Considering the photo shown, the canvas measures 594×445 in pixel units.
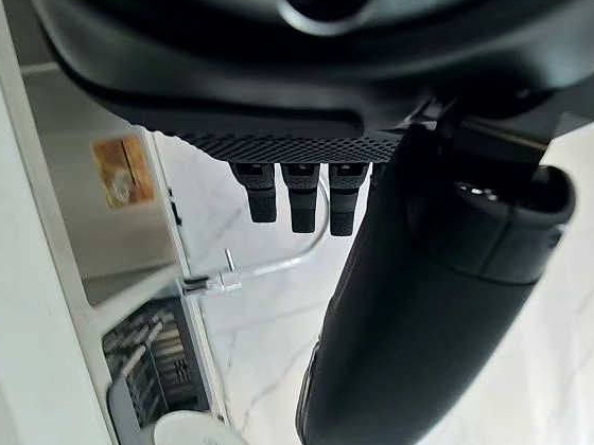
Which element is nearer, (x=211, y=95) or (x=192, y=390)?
(x=211, y=95)

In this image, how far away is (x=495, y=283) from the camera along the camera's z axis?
6.0cm

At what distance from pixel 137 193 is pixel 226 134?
1.862 feet

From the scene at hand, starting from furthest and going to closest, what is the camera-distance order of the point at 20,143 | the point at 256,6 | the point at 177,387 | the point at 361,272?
the point at 177,387
the point at 20,143
the point at 361,272
the point at 256,6

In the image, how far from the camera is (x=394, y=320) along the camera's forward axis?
6.9 centimetres

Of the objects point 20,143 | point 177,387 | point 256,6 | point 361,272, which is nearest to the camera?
point 256,6

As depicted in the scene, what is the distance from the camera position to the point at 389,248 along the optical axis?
6.5 cm

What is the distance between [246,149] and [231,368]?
71.6 centimetres

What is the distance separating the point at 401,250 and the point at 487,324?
2.5 centimetres

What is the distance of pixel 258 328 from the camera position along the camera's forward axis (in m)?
0.725

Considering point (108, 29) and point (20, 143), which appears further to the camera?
point (20, 143)

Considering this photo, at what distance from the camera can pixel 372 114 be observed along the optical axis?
5.9cm

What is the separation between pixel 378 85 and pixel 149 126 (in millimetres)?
50

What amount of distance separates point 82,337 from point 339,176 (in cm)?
19.5

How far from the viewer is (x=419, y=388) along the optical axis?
0.249 feet

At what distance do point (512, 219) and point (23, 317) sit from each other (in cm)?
22.5

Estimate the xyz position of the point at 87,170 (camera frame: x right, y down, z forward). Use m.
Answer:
(-0.344, -0.086, 0.564)

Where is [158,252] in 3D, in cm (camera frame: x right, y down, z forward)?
(-23.8, 5.3, 57.7)

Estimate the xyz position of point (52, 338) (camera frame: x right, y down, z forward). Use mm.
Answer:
(-139, 66, 194)

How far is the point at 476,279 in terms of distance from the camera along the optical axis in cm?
6.0

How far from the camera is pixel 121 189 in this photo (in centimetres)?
57.4

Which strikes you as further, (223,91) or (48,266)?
(48,266)

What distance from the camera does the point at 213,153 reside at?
0.100 metres
